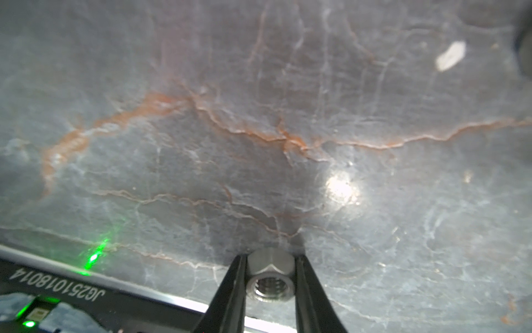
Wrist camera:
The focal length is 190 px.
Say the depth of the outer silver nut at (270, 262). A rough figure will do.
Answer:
The camera is 9 centimetres from the outer silver nut at (270, 262).
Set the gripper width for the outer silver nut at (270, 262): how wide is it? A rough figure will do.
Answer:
About 2 centimetres.
